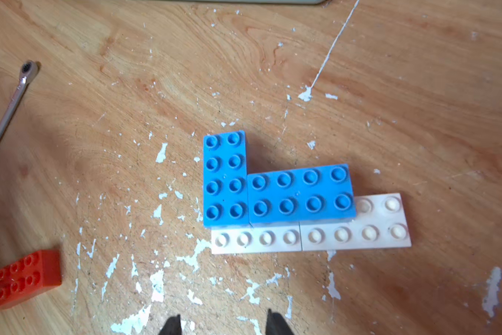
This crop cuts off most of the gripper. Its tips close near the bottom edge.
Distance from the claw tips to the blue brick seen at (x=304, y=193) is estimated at 9 cm.
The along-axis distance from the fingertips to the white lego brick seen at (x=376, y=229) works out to 7 cm.
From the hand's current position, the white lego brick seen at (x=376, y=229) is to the right.
